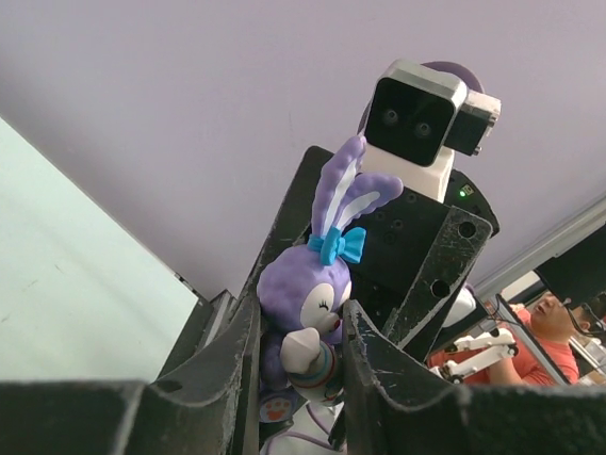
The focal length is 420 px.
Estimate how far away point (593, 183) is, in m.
0.699
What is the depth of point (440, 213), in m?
0.204
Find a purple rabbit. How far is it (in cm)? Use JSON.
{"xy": [304, 287], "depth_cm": 13.2}
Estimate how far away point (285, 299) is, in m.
0.131
